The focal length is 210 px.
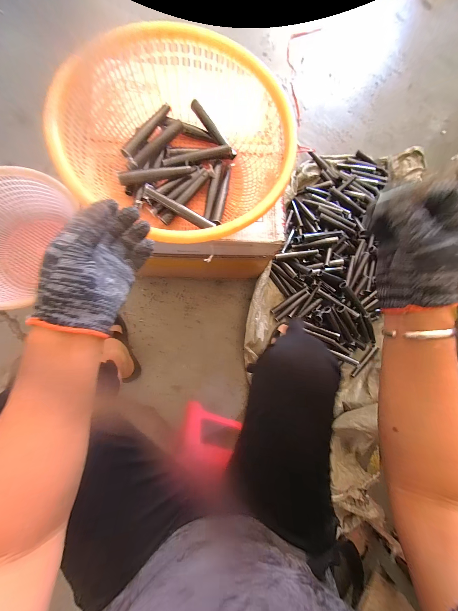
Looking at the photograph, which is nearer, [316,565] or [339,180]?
[316,565]

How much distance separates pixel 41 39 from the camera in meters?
0.859

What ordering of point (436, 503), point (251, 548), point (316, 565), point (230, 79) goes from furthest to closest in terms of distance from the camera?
point (230, 79)
point (316, 565)
point (251, 548)
point (436, 503)

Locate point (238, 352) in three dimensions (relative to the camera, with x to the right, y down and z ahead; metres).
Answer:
(0.033, 0.164, 0.720)

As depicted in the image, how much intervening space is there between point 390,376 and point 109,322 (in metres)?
0.322

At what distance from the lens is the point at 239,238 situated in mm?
465

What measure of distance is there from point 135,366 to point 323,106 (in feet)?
4.175

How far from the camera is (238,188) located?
1.574ft

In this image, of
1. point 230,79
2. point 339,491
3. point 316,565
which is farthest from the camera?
point 339,491

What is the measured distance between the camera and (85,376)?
20.5 cm

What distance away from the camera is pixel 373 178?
79.7 centimetres

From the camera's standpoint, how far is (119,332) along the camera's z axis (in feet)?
2.100

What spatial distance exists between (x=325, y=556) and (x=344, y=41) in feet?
5.494

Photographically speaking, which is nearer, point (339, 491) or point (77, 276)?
point (77, 276)

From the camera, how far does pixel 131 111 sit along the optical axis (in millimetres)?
438

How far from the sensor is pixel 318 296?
0.732 metres

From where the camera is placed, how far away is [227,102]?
0.441 m

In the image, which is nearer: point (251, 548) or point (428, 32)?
point (251, 548)

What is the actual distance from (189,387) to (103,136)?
67.9 cm

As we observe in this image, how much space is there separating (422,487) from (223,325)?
22.57 inches

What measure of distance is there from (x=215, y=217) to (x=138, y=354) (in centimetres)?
50.5

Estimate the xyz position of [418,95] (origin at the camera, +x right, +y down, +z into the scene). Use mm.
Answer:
(862, -955, 938)

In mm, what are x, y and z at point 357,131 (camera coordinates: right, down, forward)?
(545, -738, 871)
